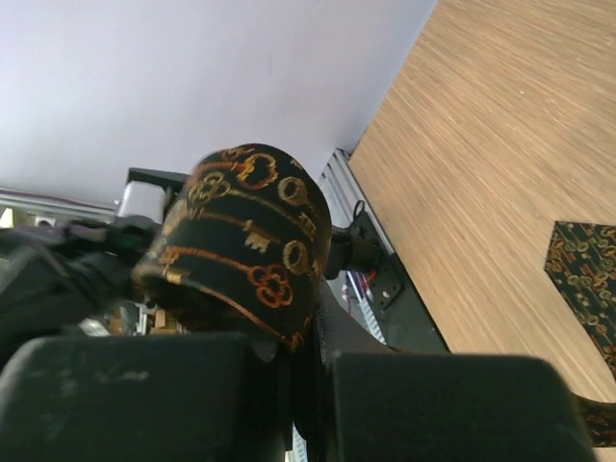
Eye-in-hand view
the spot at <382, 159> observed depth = 721 millimetres
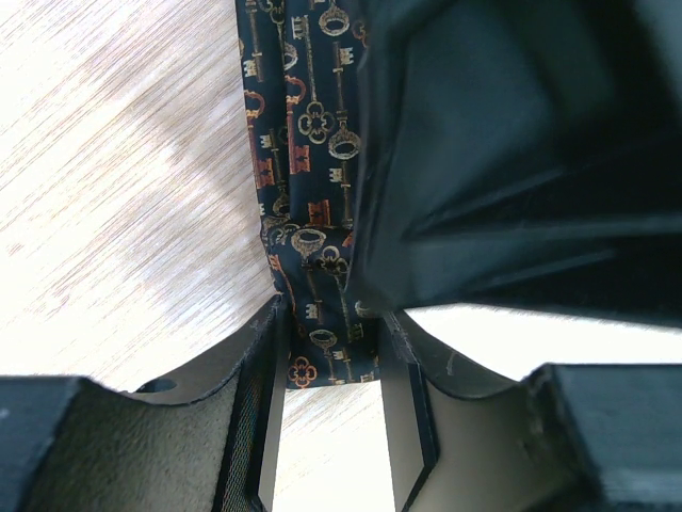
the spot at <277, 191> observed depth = 139 millimetres
